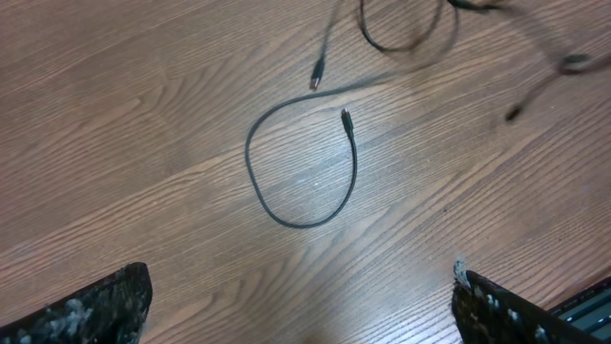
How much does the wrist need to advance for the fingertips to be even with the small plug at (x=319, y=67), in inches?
15.2 inches
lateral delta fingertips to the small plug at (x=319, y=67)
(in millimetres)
right: 18 millimetres
